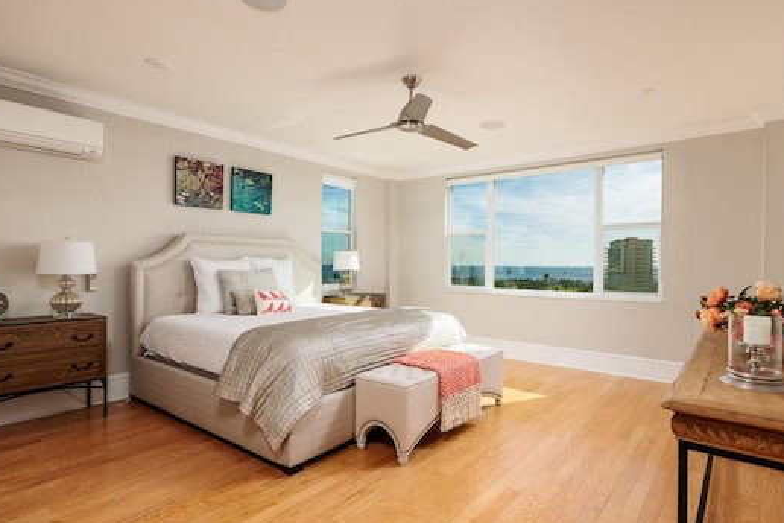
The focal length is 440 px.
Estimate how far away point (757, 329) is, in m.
1.56
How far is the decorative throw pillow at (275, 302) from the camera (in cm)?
393.0
